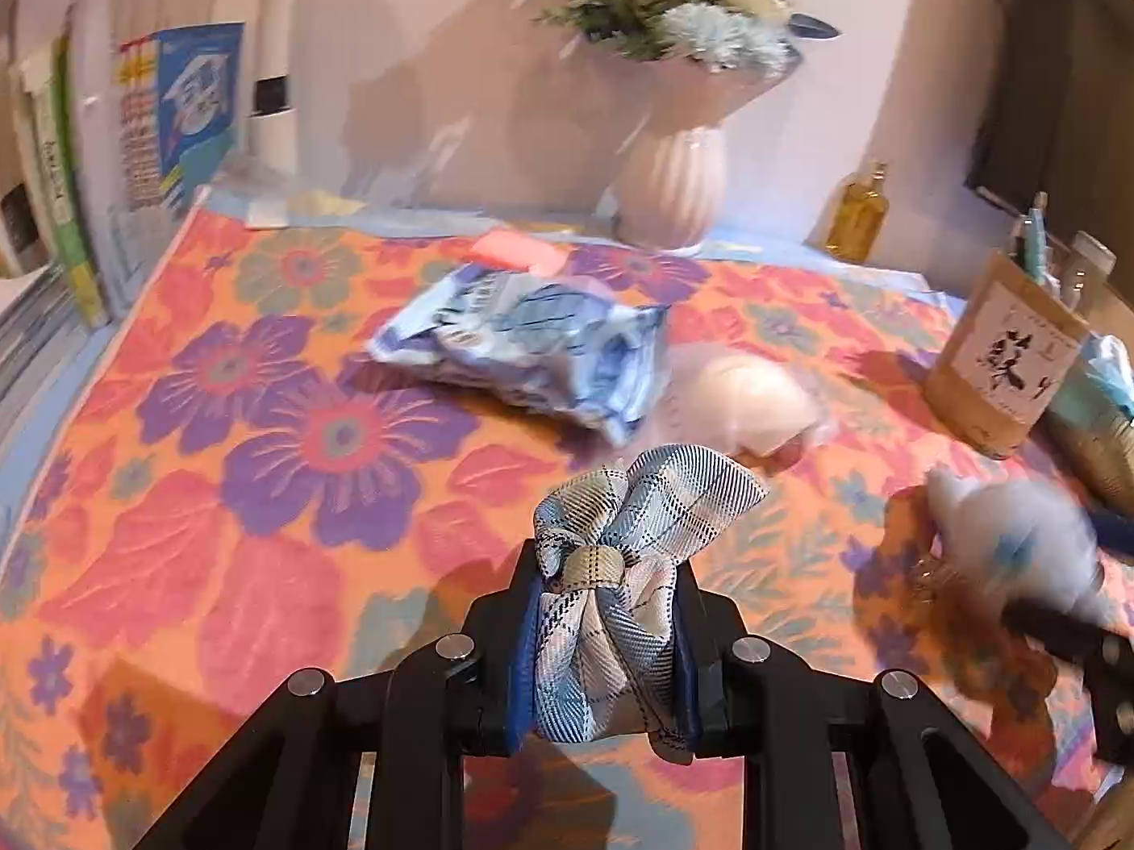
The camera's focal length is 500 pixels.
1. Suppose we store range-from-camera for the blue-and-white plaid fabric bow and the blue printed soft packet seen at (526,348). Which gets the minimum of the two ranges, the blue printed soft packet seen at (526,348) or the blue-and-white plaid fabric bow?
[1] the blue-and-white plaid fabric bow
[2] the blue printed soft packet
[1] the blue-and-white plaid fabric bow
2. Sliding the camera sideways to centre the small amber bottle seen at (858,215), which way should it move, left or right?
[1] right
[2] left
[1] right
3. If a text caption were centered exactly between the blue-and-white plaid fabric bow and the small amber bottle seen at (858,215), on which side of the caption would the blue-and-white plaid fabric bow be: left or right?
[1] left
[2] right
[1] left
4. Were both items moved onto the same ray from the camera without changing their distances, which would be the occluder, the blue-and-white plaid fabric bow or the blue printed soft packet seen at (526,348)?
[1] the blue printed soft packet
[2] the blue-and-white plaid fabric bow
[2] the blue-and-white plaid fabric bow
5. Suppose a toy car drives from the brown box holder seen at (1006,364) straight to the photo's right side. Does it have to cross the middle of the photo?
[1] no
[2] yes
[1] no
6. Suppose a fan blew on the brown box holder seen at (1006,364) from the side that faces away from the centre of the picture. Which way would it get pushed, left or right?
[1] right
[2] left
[2] left
